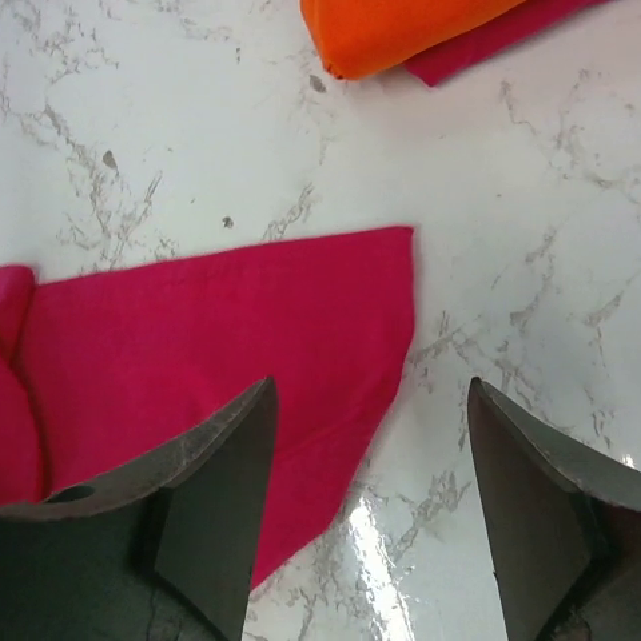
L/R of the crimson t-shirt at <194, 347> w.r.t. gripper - left
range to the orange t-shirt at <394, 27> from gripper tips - 141 mm
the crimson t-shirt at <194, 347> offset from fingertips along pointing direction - 68 mm
